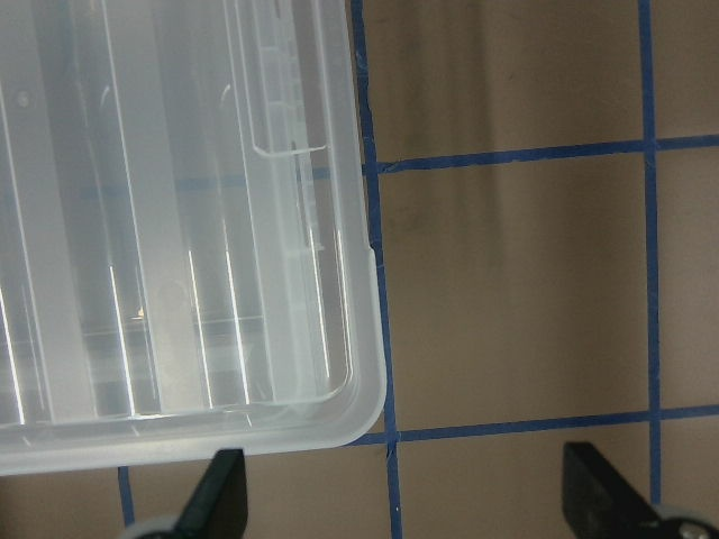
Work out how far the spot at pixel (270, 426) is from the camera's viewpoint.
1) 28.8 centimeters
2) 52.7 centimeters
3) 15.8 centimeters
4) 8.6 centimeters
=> 1)
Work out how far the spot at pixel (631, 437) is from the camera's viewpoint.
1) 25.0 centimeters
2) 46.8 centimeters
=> 2)
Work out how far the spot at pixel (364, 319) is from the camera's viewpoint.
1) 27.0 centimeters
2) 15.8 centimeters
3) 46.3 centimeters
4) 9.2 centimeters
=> 1)
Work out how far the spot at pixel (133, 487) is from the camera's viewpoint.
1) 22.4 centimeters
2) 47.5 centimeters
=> 2)
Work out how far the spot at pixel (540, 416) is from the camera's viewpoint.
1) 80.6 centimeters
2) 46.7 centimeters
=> 2)
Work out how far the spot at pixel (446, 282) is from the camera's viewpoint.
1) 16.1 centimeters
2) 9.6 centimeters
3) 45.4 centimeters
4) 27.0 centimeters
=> 3)
